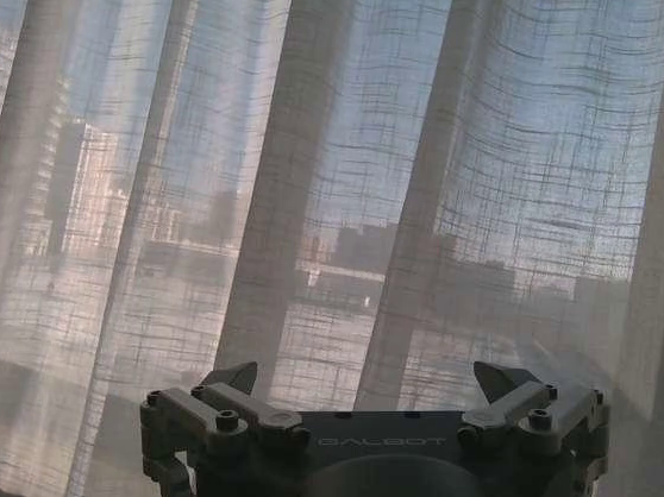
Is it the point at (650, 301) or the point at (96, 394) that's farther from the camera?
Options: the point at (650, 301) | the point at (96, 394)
the point at (96, 394)

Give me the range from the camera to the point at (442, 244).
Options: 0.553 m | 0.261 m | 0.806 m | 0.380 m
0.380 m

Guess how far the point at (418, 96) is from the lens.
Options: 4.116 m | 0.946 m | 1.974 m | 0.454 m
0.454 m

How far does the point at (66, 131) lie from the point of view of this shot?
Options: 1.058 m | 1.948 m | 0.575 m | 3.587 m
0.575 m

